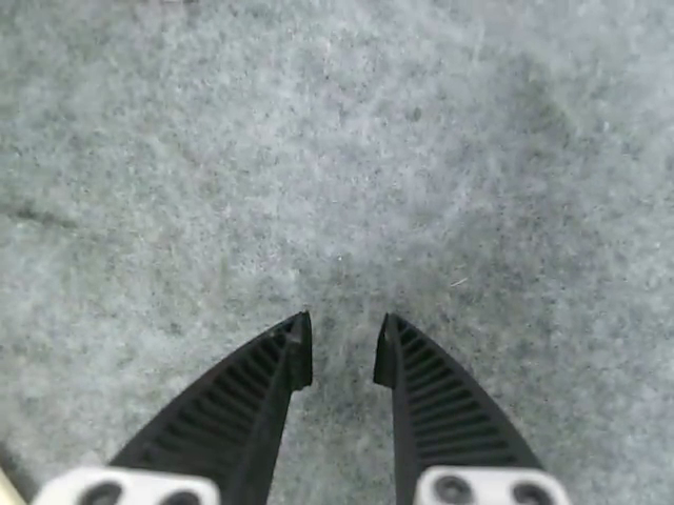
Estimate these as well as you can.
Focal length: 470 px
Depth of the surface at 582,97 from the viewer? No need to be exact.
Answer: Approx. 16 cm.
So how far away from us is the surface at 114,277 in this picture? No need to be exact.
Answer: Approx. 14 cm.
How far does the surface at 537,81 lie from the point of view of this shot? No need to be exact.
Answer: Approx. 16 cm.
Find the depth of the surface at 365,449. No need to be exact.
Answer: Approx. 14 cm.
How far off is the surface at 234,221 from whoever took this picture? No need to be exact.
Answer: Approx. 14 cm.
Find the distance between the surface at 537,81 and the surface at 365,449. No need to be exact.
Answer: Approx. 13 cm.
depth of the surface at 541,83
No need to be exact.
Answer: Approx. 16 cm.
